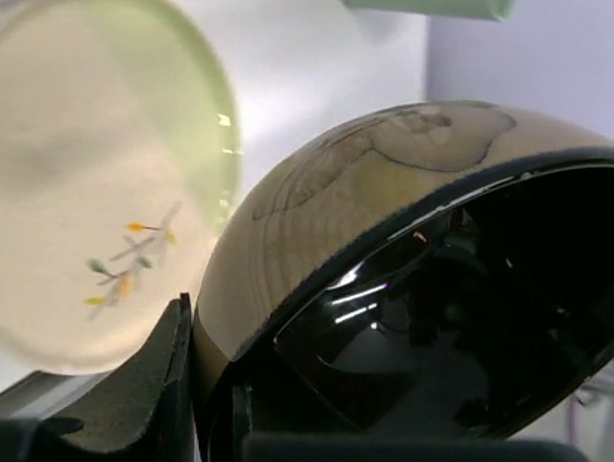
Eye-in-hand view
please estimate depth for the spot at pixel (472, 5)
44.8 centimeters
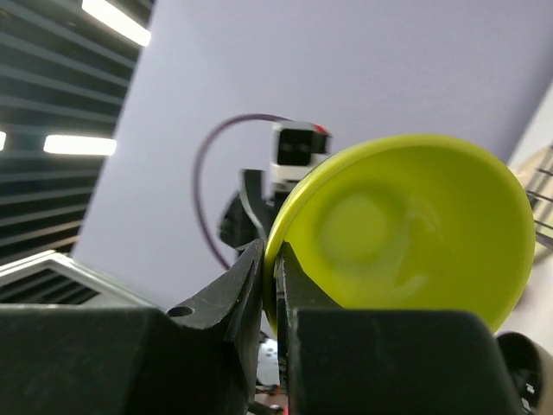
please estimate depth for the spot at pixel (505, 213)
14.4 centimeters
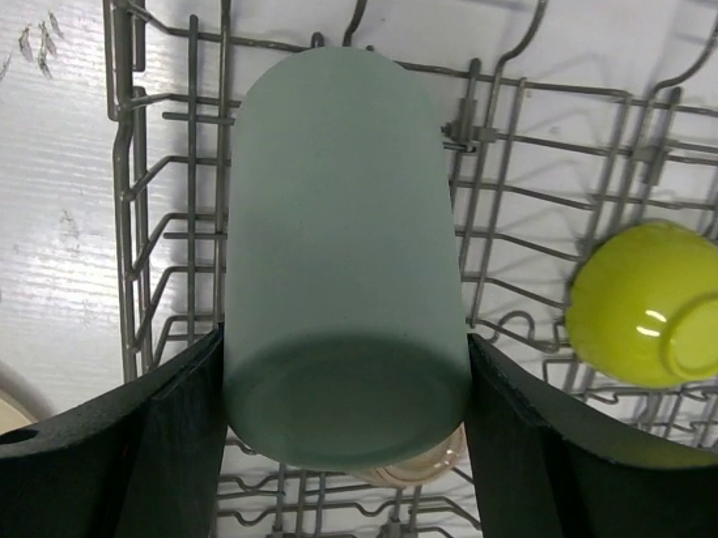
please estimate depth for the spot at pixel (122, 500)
7.8 centimeters
